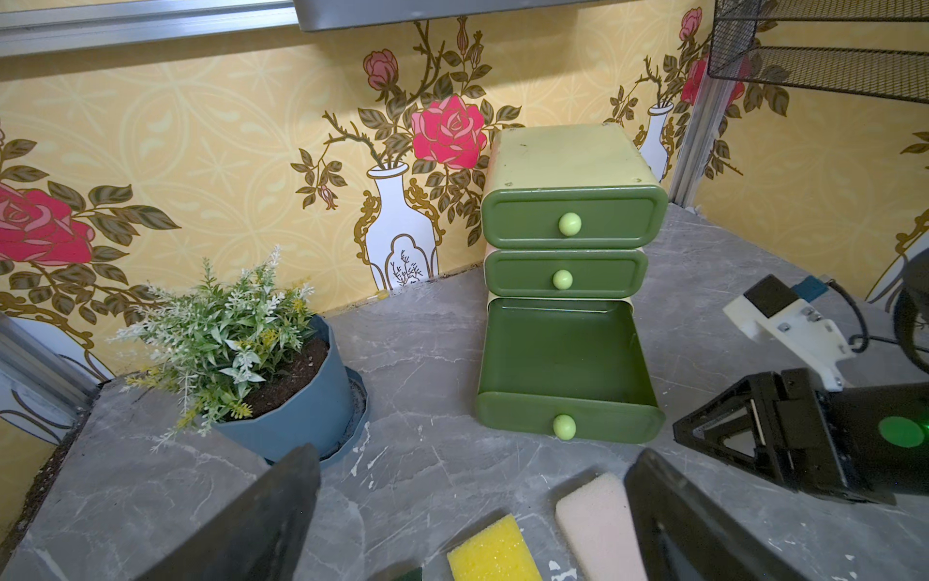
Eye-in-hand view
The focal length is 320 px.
**Question:** Give the potted plant's coordinates in the camera frame, in millimetres, with axes x forward, y left, z up.
**Answer:** 276, 188, -56

**Question:** How is the round light green knob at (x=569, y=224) positioned relative to the camera? Give its x, y, z in millimetres, where the axes are x forward, y left, z up.
**Answer:** 352, -110, 58

